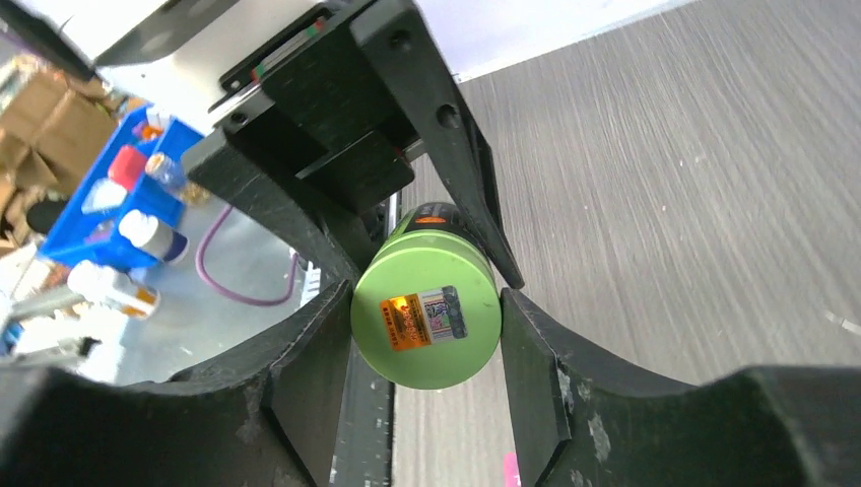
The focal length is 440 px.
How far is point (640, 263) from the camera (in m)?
0.406
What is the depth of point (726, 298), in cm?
36.2
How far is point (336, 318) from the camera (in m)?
0.125
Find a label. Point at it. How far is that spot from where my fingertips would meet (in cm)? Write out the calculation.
Where the fingertips would meet: at (424, 294), depth ≈ 14.9 cm
Label: at (422, 317), depth ≈ 14.1 cm
Forward = object depth - fingertip depth = 14.1 - 14.9 = -0.8 cm
Right of the fingertips ≈ 0.0 cm
Down from the fingertips ≈ 0.6 cm
Total distance = √(forward² + right² + down²) = √((-0.8)² + 0.0² + 0.6²) = 1.0 cm
